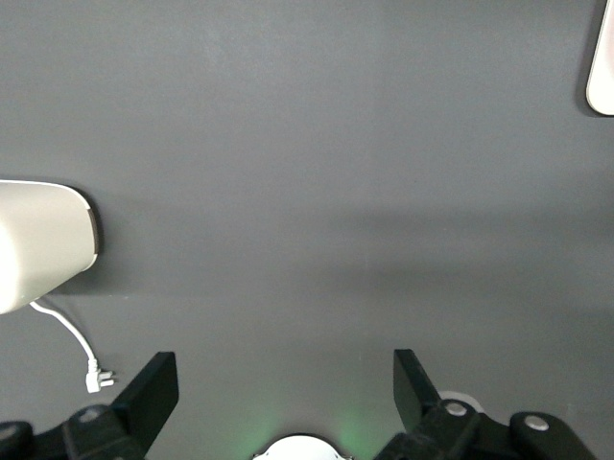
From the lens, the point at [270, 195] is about 21.0 in away.
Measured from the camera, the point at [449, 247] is 21.6 in away.
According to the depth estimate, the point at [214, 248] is 22.2 in from the camera.
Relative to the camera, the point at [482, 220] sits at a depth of 21.0 in.
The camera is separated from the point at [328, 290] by 22.7 in.
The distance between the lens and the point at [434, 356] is 23.8 in.
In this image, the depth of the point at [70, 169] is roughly 21.0 in.
